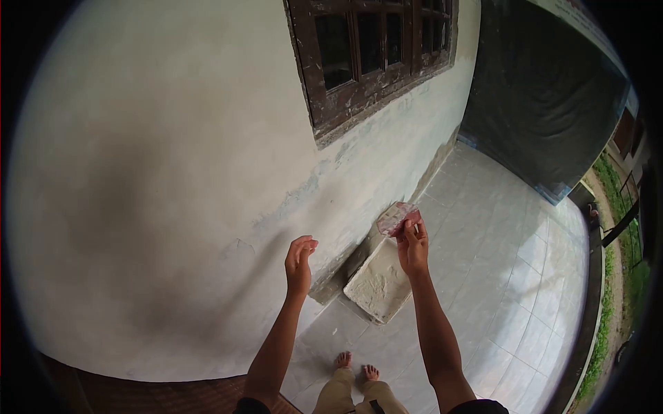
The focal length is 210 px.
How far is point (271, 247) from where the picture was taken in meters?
0.54

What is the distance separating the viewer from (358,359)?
1.14m

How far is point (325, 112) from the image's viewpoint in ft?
1.51

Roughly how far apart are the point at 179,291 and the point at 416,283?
0.55m

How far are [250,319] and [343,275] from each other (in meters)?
0.71

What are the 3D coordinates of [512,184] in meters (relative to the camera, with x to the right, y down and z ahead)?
(2.168, -0.334, 1.826)

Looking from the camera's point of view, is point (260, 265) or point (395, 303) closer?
point (260, 265)

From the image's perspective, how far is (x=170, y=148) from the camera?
0.830 ft

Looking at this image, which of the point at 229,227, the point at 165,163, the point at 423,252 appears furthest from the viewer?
the point at 423,252

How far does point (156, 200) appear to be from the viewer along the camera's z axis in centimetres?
26.8

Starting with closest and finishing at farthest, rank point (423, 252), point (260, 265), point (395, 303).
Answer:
point (423, 252) < point (260, 265) < point (395, 303)

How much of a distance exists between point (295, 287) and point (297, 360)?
116.4cm

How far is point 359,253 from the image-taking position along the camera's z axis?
1.24 m

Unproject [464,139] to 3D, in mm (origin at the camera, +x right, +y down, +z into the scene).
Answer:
(1641, -894, 2130)

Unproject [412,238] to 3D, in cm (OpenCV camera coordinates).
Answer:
(18.3, 6.0, 44.8)

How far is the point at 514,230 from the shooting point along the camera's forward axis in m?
1.53

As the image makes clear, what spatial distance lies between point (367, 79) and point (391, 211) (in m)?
0.38

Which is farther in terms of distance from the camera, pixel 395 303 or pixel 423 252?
pixel 395 303

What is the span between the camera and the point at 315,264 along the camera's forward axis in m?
0.82

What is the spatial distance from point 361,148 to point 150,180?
0.54 meters

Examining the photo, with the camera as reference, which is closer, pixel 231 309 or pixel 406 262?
pixel 406 262

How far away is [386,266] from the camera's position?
3.423 ft

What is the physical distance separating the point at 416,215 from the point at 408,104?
470 millimetres
